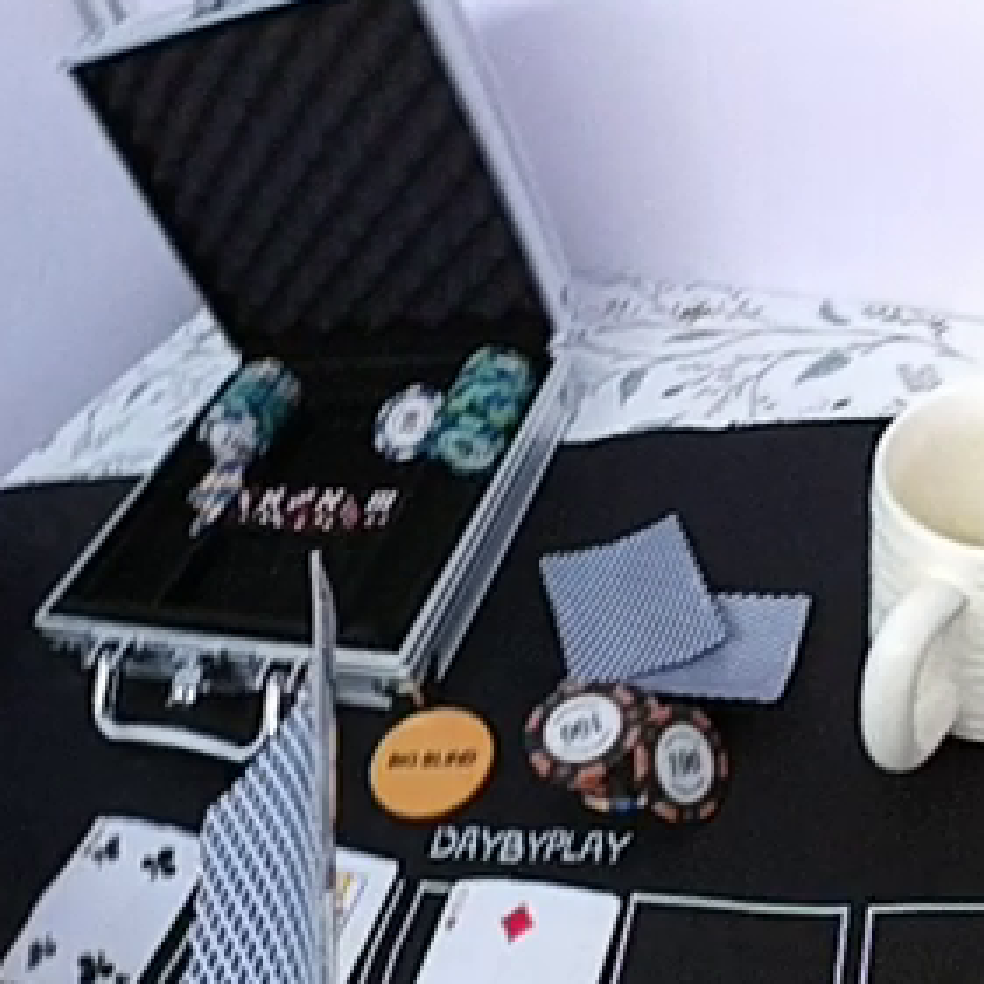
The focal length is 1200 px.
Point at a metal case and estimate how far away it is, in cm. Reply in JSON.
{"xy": [351, 57], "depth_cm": 49.5}
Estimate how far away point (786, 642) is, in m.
0.413
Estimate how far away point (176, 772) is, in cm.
48.9
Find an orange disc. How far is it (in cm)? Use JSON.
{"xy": [435, 758], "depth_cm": 44.1}
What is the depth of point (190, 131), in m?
0.567
